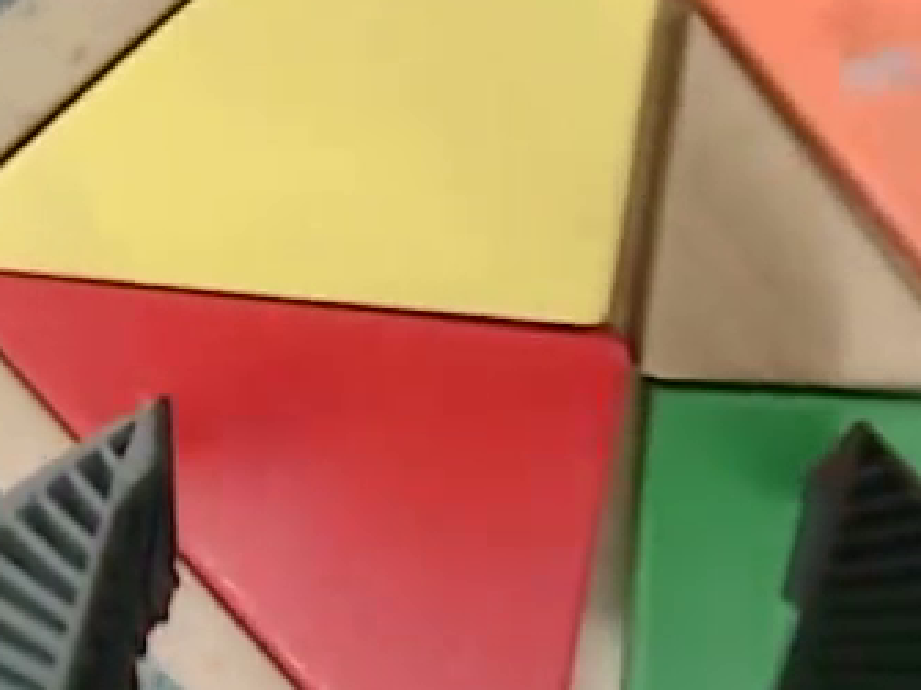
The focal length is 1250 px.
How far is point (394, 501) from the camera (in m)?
0.121
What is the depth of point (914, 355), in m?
0.113
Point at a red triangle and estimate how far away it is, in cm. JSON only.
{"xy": [367, 534], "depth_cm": 12.2}
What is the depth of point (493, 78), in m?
0.106
